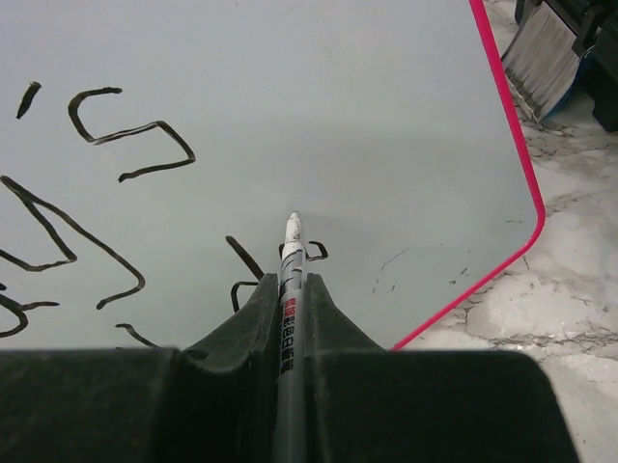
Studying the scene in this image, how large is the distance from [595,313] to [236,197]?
25.5cm

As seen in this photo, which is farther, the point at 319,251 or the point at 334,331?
the point at 319,251

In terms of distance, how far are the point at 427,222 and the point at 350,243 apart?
5.0 cm

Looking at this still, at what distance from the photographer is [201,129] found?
0.533ft

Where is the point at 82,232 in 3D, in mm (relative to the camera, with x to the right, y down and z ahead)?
(-103, 0, 169)

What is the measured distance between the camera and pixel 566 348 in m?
0.258

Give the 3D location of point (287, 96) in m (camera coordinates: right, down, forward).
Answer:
(-0.011, -0.060, 0.167)

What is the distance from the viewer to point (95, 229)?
169 mm

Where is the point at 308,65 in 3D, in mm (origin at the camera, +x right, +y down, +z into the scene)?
(-1, -73, 162)

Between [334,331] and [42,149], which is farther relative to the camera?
[42,149]

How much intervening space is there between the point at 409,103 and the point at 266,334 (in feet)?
0.465

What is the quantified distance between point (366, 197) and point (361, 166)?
0.060ft

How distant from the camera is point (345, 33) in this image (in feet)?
0.525

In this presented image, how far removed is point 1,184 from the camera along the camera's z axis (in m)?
0.150

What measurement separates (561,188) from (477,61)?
0.160 m

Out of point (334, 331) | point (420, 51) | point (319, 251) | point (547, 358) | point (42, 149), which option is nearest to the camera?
point (334, 331)

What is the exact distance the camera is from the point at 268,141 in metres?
0.174

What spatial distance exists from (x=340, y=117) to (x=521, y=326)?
205 millimetres

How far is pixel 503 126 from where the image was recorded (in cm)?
20.9

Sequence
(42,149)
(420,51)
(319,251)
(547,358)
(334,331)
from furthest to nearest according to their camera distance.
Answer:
(547,358) → (319,251) → (420,51) → (42,149) → (334,331)

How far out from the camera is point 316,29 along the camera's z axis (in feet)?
0.512

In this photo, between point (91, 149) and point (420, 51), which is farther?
point (420, 51)

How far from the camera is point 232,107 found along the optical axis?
162mm
